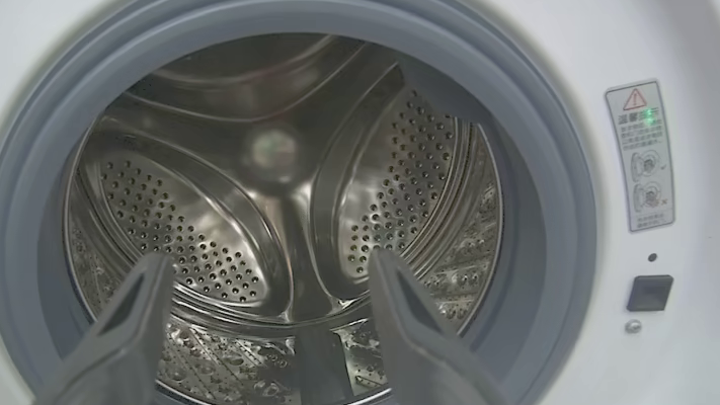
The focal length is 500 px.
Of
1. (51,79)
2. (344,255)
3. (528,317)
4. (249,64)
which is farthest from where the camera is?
(344,255)

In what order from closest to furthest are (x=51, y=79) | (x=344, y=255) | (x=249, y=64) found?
(x=51, y=79) < (x=249, y=64) < (x=344, y=255)

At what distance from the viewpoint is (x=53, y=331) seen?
0.272 metres

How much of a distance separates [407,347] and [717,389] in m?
0.334

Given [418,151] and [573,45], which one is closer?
[573,45]

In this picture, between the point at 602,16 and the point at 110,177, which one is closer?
the point at 602,16

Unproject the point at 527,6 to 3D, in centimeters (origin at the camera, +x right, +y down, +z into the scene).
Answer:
(7.6, -9.0, 25.1)

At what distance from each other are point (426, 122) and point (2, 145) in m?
0.530

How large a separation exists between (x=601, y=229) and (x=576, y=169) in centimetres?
4.3

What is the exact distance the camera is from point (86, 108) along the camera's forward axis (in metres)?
0.228

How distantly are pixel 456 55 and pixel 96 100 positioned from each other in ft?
0.565

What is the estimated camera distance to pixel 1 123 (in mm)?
226

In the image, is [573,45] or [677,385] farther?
[677,385]

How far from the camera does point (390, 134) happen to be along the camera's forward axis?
2.238 feet

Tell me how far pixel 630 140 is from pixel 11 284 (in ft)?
1.123

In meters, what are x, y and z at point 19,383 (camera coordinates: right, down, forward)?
(-0.209, 0.111, 0.271)

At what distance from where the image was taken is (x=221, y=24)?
229 millimetres

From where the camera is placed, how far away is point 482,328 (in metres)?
0.361

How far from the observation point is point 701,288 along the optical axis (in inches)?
12.39

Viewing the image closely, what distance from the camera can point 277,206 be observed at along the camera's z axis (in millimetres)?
675

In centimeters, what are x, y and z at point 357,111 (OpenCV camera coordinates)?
(-0.5, -11.6, 66.0)

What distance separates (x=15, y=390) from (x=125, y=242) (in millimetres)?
396

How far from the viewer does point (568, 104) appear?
0.272 m
